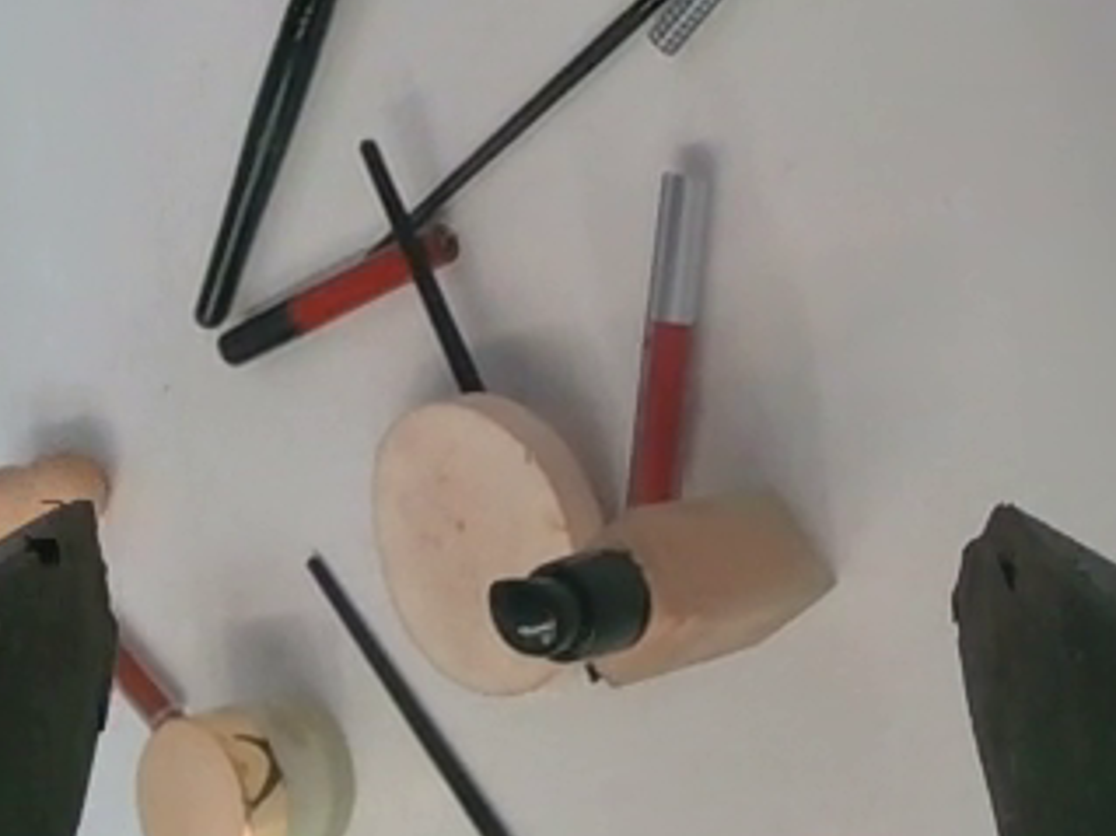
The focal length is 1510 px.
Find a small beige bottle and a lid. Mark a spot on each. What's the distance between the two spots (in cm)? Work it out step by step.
Small beige bottle: at (697, 568), depth ≈ 35.1 cm
Lid: at (575, 610), depth ≈ 32.3 cm
Difference in the image plane ≈ 2.9 cm
Depth difference = 35.1 - 32.3 = 2.8 cm
Total distance = √(difference in the image plane² + depth difference²) = √(2.9² + 2.8²) = 4.0 cm
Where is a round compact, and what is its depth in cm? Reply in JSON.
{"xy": [481, 494], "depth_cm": 42.8}
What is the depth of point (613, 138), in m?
0.426
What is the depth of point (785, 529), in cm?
38.3
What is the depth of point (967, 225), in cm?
36.1
